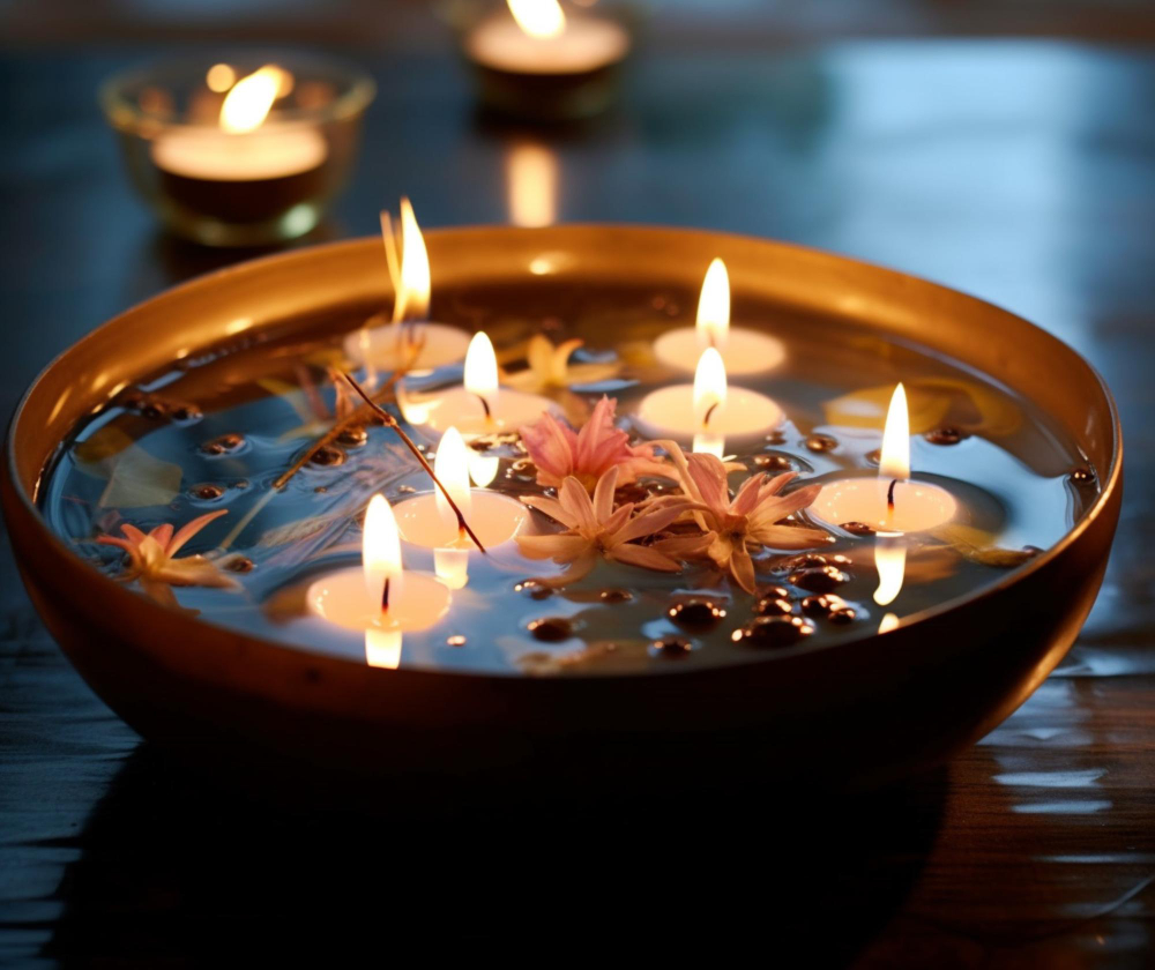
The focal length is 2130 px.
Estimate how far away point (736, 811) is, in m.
0.41
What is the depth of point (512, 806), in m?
0.40
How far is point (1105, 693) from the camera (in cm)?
48.1
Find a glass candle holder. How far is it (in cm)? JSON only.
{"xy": [239, 141], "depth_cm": 68.2}
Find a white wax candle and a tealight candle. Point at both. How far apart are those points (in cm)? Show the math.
White wax candle: at (239, 153), depth ~ 68.4 cm
Tealight candle: at (243, 157), depth ~ 68.4 cm
Difference across the image ~ 0.2 cm
Depth difference = 68.4 - 68.4 = 0.0 cm
Straight-line distance = sqrt(difference across the image**2 + depth difference**2) = sqrt(0.2**2 + 0.0**2) = 0.2 cm
